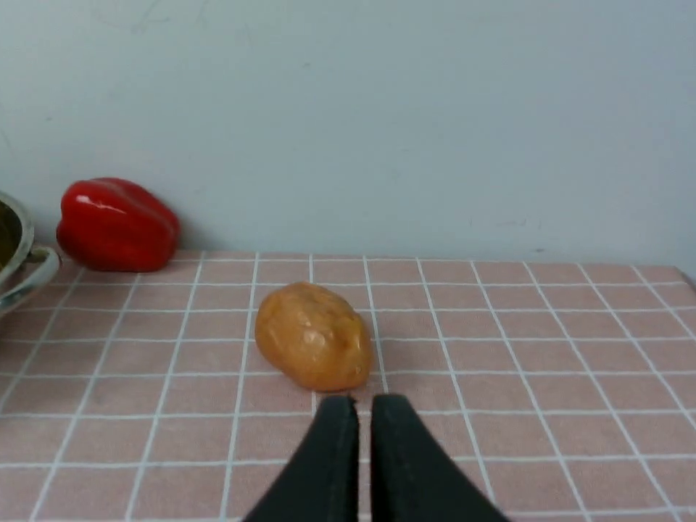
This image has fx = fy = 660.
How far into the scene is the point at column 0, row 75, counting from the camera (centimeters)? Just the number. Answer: 52.5
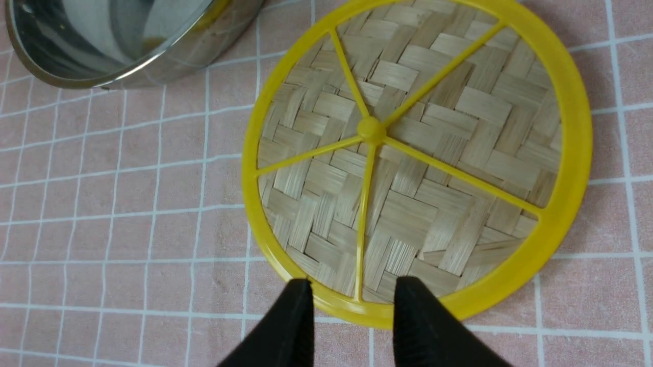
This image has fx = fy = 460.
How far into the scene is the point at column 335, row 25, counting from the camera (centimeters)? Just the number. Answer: 32.4
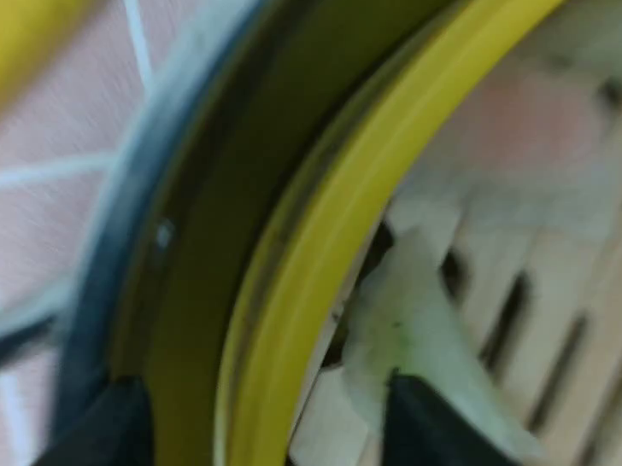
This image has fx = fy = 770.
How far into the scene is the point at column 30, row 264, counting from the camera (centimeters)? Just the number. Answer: 15.6
